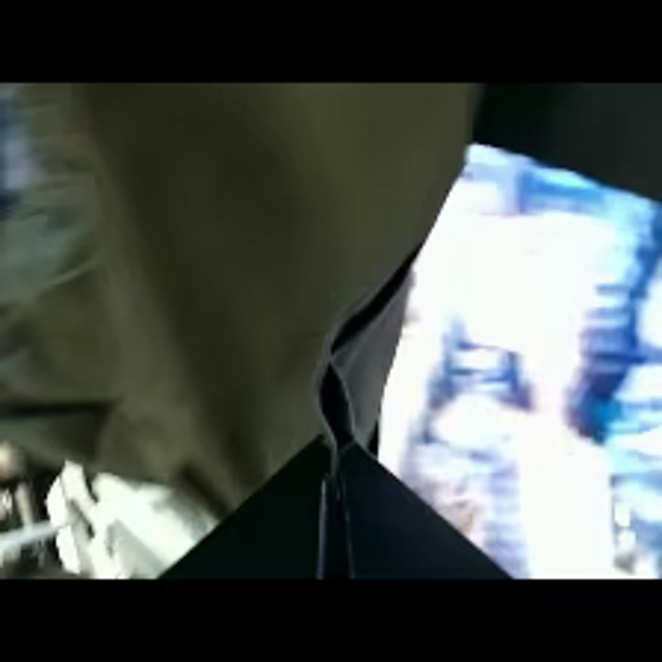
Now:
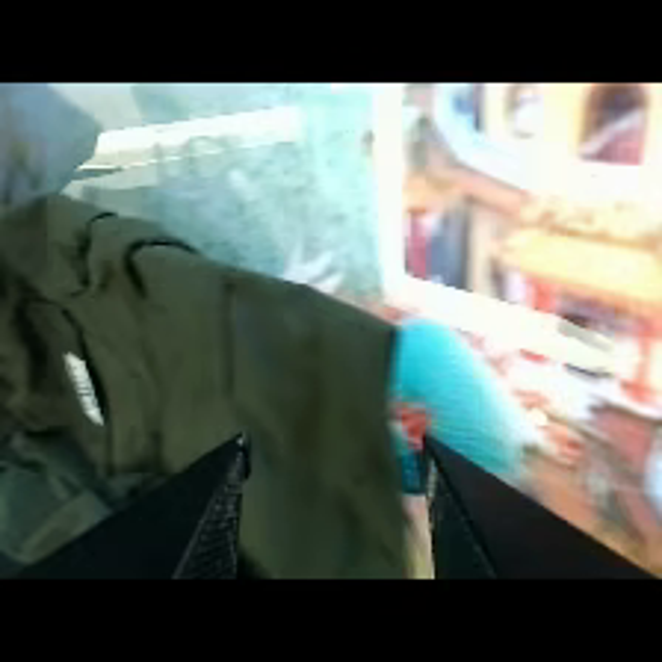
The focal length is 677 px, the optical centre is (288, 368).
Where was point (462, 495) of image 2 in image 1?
on the gripper
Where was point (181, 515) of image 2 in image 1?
on the gripper
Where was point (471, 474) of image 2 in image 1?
on the gripper
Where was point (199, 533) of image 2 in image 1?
on the gripper
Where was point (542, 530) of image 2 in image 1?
on the gripper
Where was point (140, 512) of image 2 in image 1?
on the gripper
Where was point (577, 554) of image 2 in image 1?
on the gripper
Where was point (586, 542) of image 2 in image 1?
on the gripper
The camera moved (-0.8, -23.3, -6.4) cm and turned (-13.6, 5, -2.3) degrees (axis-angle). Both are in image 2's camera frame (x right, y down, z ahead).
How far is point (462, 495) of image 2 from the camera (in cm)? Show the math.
Same point in image 1: it moves with the camera, so can't triangulate
Depth ≈ 14.2 cm
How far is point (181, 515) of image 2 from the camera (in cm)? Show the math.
Same point in image 1: it moves with the camera, so can't triangulate
Depth ≈ 12.8 cm
